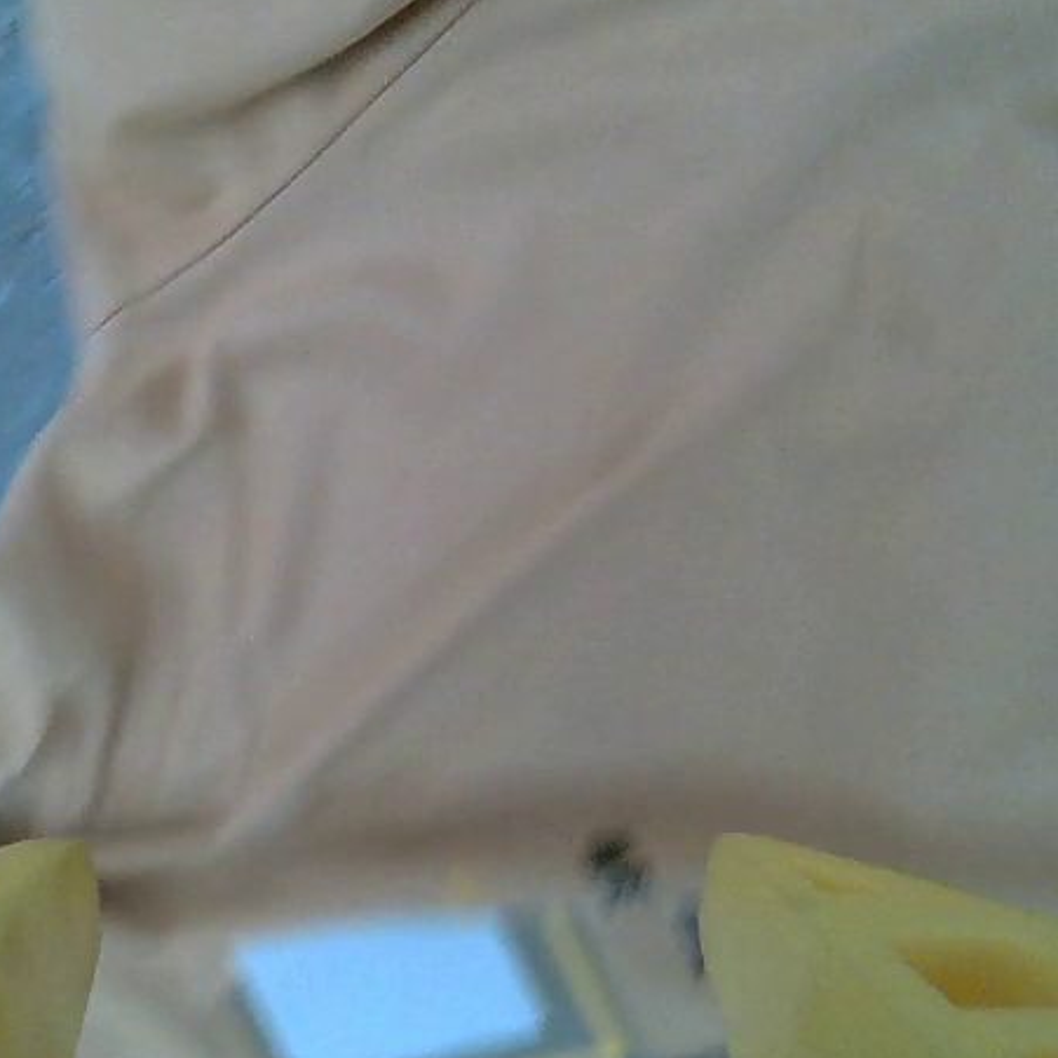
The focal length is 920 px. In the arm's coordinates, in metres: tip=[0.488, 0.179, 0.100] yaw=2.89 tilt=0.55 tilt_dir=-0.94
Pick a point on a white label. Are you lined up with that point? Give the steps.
White label: at (385, 1000)
Going straight down, the gripper lands at: (584, 689)
Error right in the image ≈ -0.039 m
Error up in the image ≈ -0.071 m
Image right, in the arm's axes = (cos(yaw), sin(yaw)) = (cos(2.89), sin(2.89)) = (-0.969, 0.249)
Image up, in the arm's axes = (-sin(yaw), cos(yaw)) = (-0.249, -0.969)
Move = error right × image right + error up × image up = -0.039 × (-0.969, 0.249) + (-0.071) × (-0.249, -0.969) = (0.055, 0.059) m
Goal = tip + move = (0.488, 0.179) + (0.055, 0.059) = (0.543, 0.238) m
Distance to move = √(0.055² + 0.059²) = 0.081 m
Lined up (within 0.02 m)? 0.081 ≥ 0.02, so no
